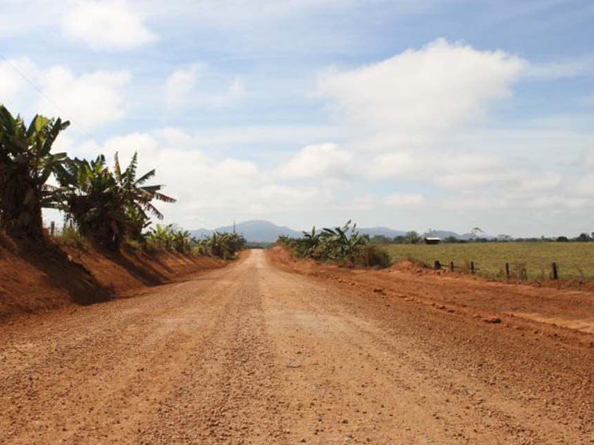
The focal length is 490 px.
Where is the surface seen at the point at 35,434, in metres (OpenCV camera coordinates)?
(-2.24, 1.83, 4.18)

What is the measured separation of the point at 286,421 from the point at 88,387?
241 cm

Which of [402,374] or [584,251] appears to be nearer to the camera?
[402,374]

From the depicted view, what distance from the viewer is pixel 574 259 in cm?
3880

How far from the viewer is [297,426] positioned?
4.52 metres

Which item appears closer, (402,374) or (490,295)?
(402,374)

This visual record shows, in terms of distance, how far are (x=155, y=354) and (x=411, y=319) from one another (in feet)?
20.7

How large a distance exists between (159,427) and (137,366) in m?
2.25

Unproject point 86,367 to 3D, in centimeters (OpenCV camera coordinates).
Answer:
(-275, 190, 639)

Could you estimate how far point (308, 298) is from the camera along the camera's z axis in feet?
49.1

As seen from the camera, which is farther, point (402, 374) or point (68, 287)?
point (68, 287)

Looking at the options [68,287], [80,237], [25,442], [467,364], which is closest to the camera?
[25,442]

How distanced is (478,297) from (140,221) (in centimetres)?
2021

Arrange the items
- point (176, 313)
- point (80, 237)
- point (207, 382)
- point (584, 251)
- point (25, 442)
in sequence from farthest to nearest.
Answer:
point (584, 251)
point (80, 237)
point (176, 313)
point (207, 382)
point (25, 442)

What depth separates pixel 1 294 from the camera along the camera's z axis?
11992mm

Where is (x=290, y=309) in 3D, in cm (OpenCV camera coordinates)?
(-18, 218, 1238)

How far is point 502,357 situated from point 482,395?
2.34 m

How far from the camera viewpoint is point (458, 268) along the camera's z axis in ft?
81.4

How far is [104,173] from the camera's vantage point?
82.9 feet

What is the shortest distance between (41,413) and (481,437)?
4081 mm

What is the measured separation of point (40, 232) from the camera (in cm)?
1767

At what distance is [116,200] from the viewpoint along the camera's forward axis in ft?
84.1

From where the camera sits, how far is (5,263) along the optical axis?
1398 centimetres
